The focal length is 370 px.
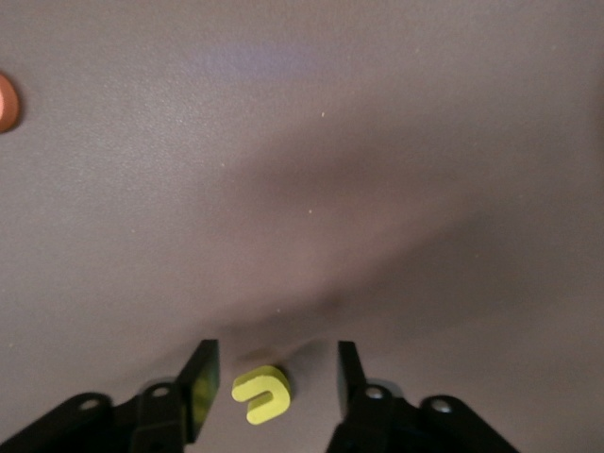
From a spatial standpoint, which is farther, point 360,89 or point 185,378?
point 360,89

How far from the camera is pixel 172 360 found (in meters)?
0.173

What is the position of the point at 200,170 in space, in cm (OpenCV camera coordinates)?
(-4.4, -2.5, 15.5)

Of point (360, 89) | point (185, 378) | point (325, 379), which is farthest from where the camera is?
point (325, 379)

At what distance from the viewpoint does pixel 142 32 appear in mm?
143

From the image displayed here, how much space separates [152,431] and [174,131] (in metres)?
0.111

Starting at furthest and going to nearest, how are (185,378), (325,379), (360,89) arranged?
1. (325,379)
2. (360,89)
3. (185,378)

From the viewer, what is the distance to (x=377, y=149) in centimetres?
15.5

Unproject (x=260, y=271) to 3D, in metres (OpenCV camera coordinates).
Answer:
(-0.020, 0.020, 0.165)

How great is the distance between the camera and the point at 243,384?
0.555ft

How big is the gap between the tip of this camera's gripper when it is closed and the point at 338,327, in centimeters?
3.1

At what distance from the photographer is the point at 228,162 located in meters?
0.155

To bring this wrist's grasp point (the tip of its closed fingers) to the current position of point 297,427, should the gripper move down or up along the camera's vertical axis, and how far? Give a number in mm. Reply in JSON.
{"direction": "down", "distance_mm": 41}

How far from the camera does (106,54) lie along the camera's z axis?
145mm

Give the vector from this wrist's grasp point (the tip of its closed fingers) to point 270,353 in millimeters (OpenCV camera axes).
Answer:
(-5, 0, 10)

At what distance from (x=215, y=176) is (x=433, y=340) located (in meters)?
0.127

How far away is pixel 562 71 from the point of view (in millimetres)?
150

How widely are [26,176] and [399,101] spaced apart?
16.1 centimetres

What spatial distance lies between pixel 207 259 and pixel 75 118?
0.079 metres

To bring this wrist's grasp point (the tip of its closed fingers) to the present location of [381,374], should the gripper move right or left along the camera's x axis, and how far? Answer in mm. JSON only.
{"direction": "right", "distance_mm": 49}

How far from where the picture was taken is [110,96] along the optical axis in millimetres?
148

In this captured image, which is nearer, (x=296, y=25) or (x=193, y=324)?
(x=296, y=25)

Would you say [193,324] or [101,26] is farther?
[193,324]

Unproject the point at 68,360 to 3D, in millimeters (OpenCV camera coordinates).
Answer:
(-112, 63, 172)

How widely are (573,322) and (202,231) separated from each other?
0.591ft

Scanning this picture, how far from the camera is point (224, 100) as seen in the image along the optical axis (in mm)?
150

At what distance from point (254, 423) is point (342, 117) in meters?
0.146
